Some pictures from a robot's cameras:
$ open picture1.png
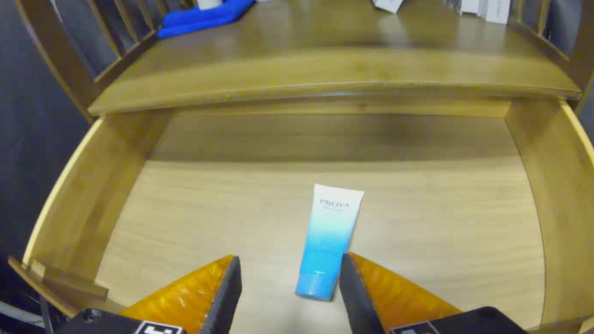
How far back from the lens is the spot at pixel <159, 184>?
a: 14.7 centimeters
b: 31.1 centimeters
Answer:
b
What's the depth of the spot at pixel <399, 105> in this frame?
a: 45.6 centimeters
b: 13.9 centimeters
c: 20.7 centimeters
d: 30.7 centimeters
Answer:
d
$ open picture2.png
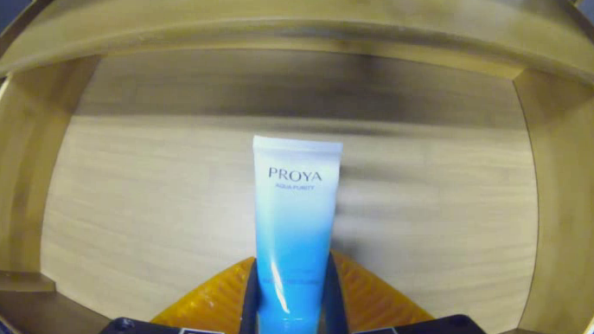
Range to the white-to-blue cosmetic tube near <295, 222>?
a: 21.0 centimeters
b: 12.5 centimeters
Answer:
b
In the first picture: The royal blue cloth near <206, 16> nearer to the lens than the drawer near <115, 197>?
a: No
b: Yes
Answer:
a
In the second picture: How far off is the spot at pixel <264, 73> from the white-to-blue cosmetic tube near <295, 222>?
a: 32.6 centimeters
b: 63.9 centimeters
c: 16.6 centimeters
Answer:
c
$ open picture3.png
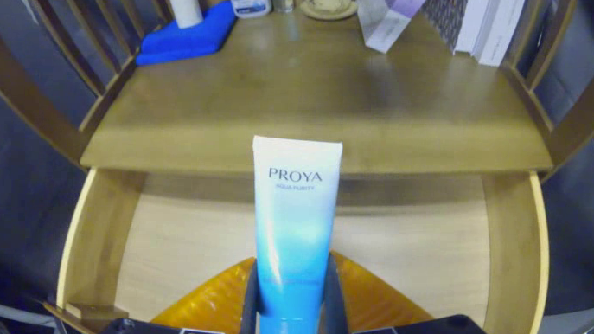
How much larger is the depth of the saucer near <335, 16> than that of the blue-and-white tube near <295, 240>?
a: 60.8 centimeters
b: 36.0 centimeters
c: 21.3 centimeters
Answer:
c
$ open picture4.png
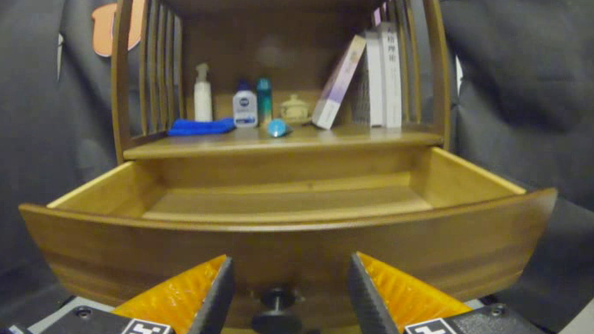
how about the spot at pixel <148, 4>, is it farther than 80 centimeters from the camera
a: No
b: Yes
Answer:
a
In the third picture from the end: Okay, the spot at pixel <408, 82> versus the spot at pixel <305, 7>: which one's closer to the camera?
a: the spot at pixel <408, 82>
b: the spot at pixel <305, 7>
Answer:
b
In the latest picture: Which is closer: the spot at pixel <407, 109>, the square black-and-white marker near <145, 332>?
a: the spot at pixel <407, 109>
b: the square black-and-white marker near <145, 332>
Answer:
b
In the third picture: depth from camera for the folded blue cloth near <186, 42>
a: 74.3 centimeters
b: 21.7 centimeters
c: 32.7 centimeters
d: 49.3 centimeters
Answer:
c
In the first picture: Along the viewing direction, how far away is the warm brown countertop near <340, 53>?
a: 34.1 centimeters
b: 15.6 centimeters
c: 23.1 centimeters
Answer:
c
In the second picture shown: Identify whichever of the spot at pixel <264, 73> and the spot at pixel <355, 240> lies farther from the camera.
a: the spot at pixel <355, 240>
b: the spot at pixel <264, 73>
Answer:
b
